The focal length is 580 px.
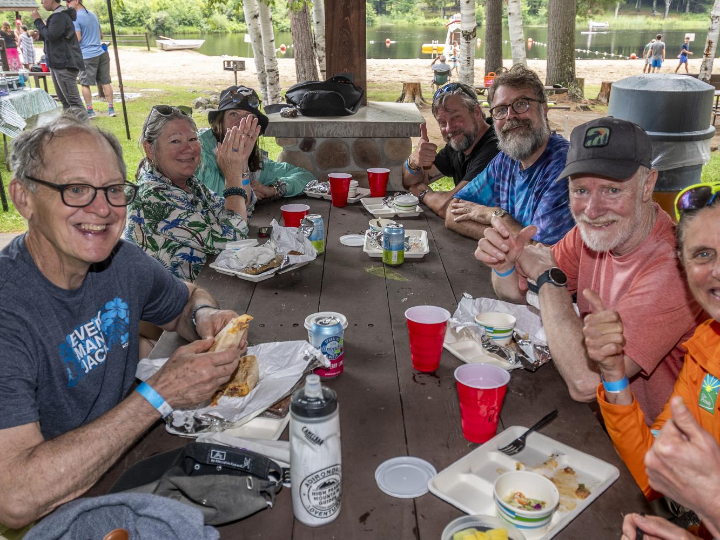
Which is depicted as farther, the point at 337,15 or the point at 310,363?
the point at 337,15

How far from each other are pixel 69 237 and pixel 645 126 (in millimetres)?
3664

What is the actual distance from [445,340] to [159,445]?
100cm

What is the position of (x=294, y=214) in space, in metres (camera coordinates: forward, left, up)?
(3.25, 0.37, 0.31)

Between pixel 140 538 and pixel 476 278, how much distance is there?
187 centimetres

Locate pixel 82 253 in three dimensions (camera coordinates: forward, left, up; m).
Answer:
(1.63, 0.77, 0.05)

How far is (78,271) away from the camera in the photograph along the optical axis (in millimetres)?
1695

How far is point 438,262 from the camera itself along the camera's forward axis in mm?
2871

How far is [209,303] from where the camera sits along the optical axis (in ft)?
7.21

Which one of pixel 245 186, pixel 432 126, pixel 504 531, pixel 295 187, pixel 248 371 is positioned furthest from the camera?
pixel 432 126

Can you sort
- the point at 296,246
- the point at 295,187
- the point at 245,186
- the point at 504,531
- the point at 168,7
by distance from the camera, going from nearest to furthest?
the point at 504,531 < the point at 296,246 < the point at 245,186 < the point at 295,187 < the point at 168,7

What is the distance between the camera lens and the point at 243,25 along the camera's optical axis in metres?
36.6

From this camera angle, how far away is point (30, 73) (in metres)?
12.1

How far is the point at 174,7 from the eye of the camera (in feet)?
117

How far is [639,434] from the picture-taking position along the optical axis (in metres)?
1.55

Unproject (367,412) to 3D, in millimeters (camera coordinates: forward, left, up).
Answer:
(1660, -22, -409)

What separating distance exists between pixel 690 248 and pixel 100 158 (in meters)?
1.67

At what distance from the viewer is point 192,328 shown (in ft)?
7.04

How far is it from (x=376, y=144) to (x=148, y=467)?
12.2 feet

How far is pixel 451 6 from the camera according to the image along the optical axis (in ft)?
165

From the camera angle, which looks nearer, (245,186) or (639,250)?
(639,250)

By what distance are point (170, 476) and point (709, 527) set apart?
1156 millimetres

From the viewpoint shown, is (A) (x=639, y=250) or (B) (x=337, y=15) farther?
(B) (x=337, y=15)
